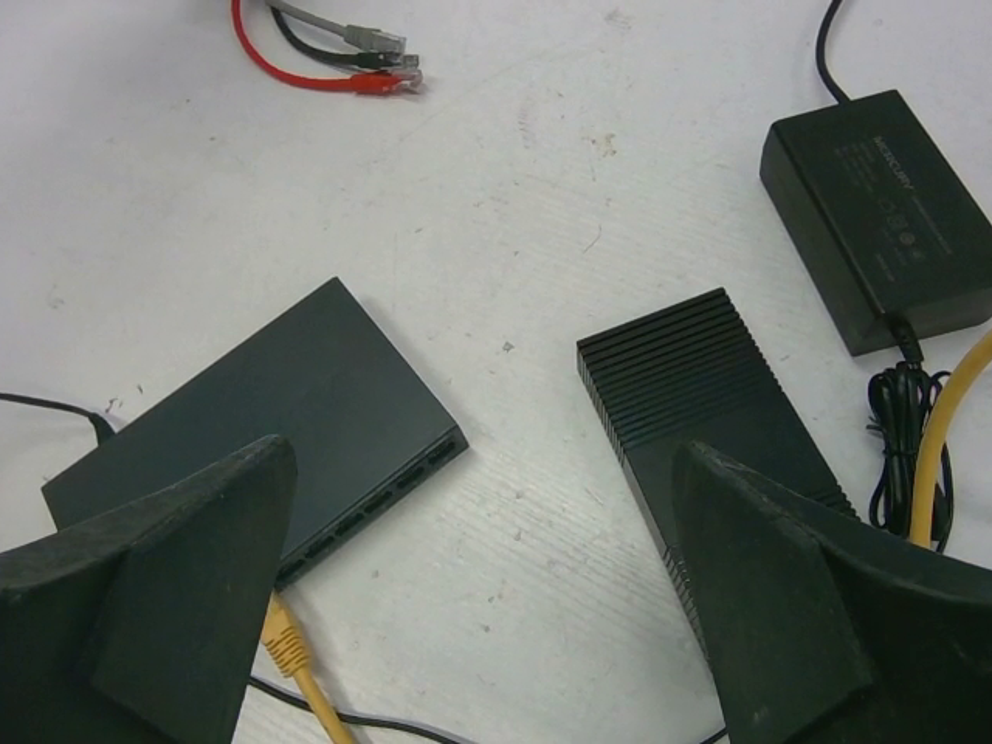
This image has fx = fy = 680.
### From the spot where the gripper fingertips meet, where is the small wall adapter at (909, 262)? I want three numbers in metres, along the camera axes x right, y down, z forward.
(0.162, -0.060, 0.107)

